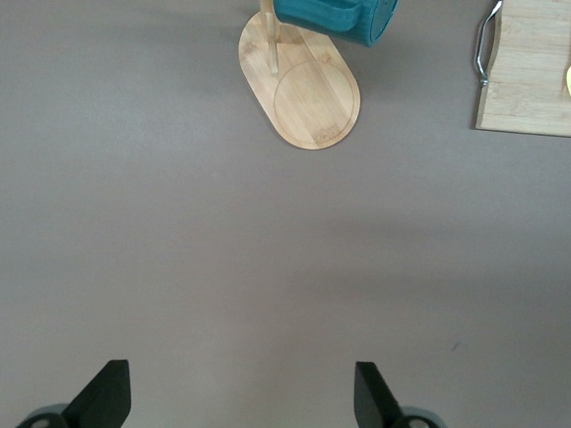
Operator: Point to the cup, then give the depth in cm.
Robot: (336, 20), 31.5 centimeters
